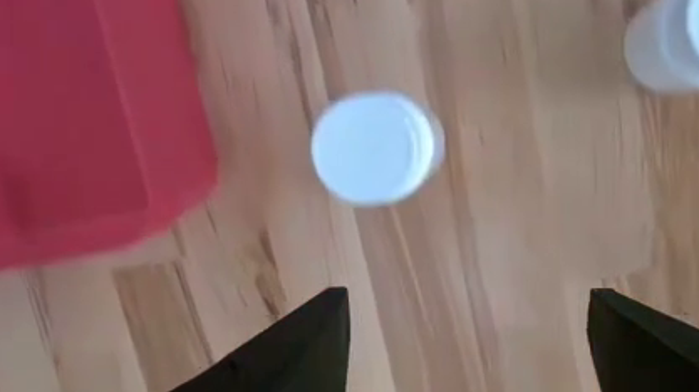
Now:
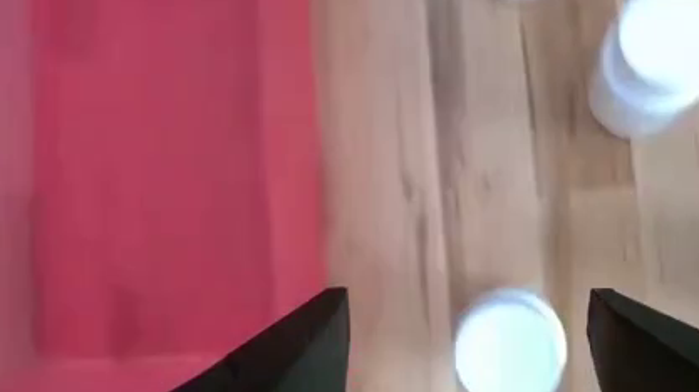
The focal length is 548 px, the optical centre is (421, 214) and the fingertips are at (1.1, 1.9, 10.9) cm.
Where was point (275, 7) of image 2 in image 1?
out of view
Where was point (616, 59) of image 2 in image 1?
out of view
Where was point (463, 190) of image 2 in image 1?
[331, 3]
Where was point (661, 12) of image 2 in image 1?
out of view
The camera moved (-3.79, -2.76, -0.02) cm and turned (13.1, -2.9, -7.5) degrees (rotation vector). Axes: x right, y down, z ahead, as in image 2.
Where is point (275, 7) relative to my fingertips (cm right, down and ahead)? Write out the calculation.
Same point in image 1: out of view, so can't triangulate
Depth by eye ≈ 24.1 cm
Right of the camera = (x − centre x) × depth / focal length = (275 − 421) × 24.1 / 548 = -6.4 cm
Down from the camera = (y − centre y) × depth / focal length = (7 − 214) × 24.1 / 548 = -9.1 cm
Offset = (right, down, depth) − fingertips = (-6.4, -9.1, 24.1) − (1.1, 1.9, 10.9) = (-7.5, -11.0, 13.2) cm
Is that point where the fingertips would close? no
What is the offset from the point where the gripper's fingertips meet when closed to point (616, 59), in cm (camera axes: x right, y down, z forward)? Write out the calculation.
Same point in image 1: out of view, so can't triangulate
Depth by eye ≈ 18.7 cm
Right of the camera = (x − centre x) × depth / focal length = (616 − 421) × 18.7 / 548 = 6.7 cm
Down from the camera = (y − centre y) × depth / focal length = (59 − 214) × 18.7 / 548 = -5.3 cm
Offset = (right, down, depth) − fingertips = (6.7, -5.3, 18.7) − (1.1, 1.9, 10.9) = (5.6, -7.2, 7.8) cm
Is that point where the fingertips would close? no
